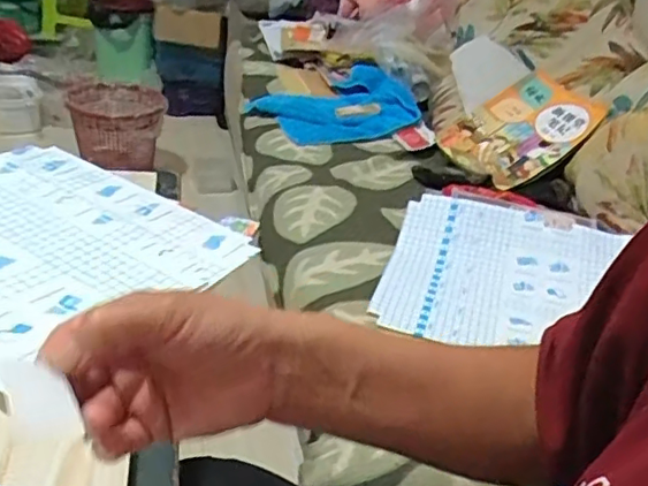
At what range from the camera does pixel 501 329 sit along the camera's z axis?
2.630 feet

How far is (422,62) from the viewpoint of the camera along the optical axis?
1.47 metres

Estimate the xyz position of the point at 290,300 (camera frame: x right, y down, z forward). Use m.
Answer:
(-0.042, 0.073, 0.845)

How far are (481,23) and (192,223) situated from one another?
3.764ft

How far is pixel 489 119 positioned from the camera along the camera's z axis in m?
1.23

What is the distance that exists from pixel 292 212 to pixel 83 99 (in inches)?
39.44

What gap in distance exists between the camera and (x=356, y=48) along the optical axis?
150.7cm

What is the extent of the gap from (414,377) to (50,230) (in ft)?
1.17

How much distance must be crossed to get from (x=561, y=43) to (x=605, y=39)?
0.09m

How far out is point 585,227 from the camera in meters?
0.95

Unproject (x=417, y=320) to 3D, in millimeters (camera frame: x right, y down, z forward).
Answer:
(111, 93, 788)

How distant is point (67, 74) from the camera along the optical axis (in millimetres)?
2483

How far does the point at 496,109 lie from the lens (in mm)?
1241

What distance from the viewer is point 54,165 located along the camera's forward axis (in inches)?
26.26

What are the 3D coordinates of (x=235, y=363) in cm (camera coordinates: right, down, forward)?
(-4.1, 5.6, 31.0)

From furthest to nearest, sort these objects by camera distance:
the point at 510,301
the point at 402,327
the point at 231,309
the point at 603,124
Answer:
1. the point at 603,124
2. the point at 510,301
3. the point at 402,327
4. the point at 231,309

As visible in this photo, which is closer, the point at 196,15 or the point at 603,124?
the point at 603,124

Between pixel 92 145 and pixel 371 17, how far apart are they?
85.6 centimetres

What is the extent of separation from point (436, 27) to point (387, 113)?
334 mm

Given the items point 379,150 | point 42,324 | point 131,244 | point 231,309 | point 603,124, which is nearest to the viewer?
point 231,309

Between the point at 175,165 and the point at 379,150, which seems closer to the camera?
the point at 379,150

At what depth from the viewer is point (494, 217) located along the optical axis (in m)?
0.96

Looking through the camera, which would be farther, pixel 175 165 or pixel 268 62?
pixel 175 165
